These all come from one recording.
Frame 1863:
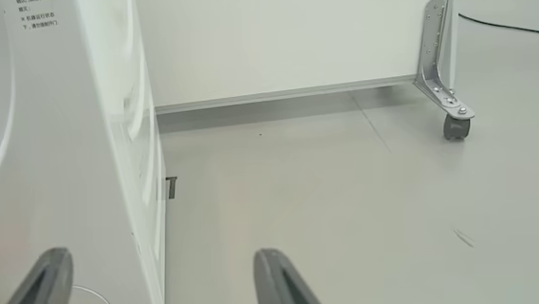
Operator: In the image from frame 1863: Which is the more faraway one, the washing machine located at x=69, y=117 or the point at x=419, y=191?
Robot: The point at x=419, y=191.
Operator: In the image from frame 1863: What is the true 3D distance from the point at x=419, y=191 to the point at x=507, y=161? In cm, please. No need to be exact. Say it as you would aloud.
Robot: Nineteen centimetres.
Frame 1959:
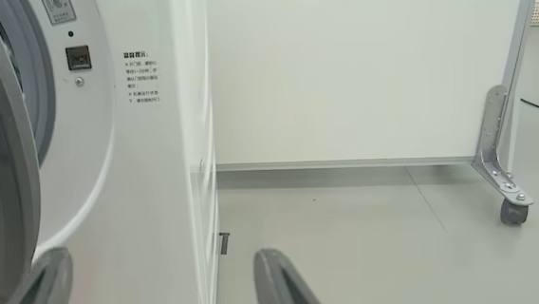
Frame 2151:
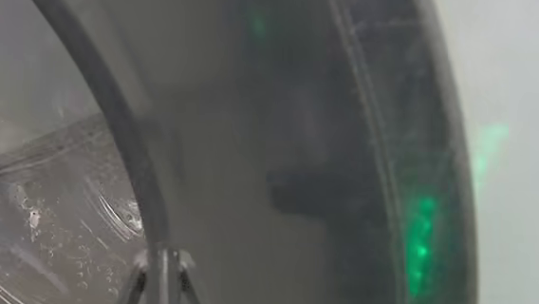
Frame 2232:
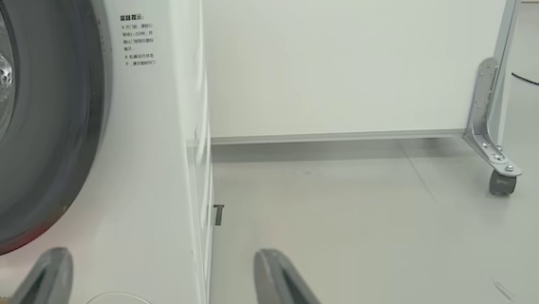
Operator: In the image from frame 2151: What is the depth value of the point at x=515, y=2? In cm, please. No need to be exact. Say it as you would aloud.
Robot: Fourteen centimetres.
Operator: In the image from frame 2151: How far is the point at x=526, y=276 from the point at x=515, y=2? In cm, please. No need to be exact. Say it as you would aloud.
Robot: Seven centimetres.
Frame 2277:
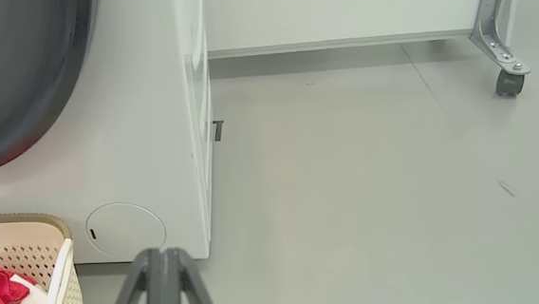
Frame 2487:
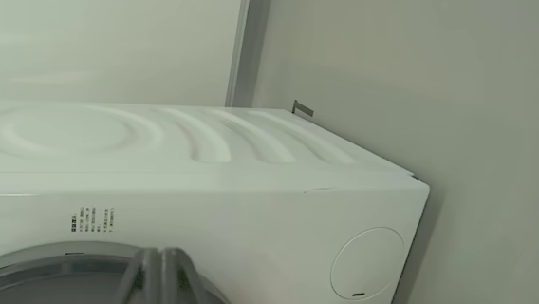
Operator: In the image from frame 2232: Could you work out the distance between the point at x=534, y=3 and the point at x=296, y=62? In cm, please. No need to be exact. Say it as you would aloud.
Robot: Two hundred three centimetres.
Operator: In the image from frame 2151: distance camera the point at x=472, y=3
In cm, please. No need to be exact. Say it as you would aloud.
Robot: Fourteen centimetres.
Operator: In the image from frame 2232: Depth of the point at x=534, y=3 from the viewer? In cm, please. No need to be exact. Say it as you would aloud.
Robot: Two hundred sixty-nine centimetres.
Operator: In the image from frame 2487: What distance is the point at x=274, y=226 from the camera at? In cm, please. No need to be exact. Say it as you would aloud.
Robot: Fifty-four centimetres.
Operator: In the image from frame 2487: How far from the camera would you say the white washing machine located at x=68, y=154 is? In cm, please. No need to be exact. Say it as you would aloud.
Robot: Fifty-three centimetres.
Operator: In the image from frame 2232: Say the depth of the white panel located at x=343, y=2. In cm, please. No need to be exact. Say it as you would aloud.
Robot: One hundred three centimetres.
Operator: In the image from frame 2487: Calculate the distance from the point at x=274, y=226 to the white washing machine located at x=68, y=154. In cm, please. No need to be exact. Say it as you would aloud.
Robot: Twenty-six centimetres.
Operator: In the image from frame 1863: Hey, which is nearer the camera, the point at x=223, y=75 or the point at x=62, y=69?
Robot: The point at x=62, y=69.
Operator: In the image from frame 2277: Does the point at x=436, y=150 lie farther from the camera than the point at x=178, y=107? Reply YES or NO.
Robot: YES.
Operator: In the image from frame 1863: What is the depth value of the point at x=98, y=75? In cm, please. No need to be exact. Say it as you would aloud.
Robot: Forty centimetres.
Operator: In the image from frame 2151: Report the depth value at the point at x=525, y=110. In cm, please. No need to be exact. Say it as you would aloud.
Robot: Fourteen centimetres.
